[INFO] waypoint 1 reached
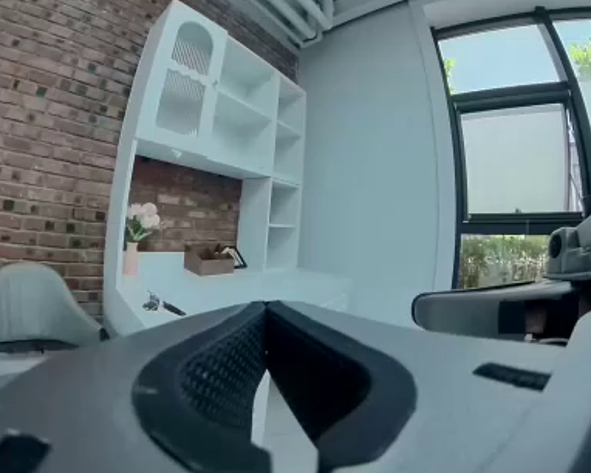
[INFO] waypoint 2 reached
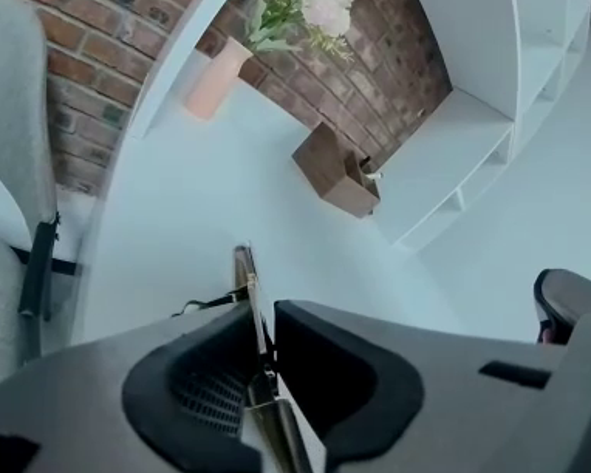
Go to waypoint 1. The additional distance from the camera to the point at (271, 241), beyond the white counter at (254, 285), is 497 millimeters.
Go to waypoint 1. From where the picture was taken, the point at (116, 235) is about 654 millimeters away.
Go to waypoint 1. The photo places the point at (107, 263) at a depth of 733 millimeters.
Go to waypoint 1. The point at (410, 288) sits 1322 millimeters from the camera.
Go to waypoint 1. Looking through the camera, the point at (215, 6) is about 1023 millimeters away.
